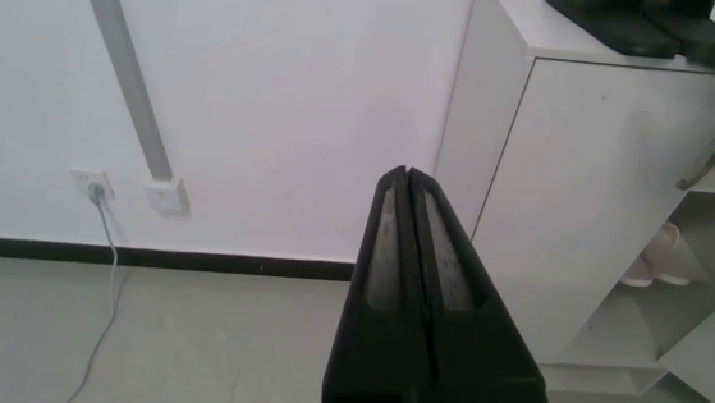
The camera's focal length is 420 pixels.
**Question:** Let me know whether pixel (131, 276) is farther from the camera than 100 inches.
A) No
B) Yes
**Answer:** A) No

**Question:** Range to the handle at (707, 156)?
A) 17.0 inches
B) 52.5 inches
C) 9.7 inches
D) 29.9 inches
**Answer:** A) 17.0 inches

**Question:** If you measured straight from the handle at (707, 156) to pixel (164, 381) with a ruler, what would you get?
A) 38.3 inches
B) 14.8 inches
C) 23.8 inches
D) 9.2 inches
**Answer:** A) 38.3 inches

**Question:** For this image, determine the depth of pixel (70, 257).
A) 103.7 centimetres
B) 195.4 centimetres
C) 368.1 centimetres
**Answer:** A) 103.7 centimetres

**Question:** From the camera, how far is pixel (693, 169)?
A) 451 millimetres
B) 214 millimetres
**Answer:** A) 451 millimetres

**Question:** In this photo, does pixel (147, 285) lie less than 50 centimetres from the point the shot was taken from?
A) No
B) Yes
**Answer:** A) No

